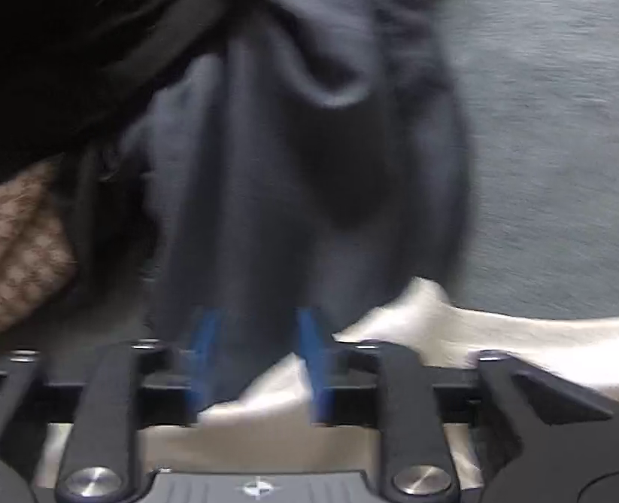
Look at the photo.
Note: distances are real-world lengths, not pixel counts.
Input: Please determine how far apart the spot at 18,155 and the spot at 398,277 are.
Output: 187 millimetres.
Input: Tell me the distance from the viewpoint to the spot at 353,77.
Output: 217 millimetres.
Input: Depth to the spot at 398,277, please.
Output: 221 millimetres.
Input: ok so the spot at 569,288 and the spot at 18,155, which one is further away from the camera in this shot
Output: The spot at 18,155.
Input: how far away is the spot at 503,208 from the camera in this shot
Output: 238 millimetres.
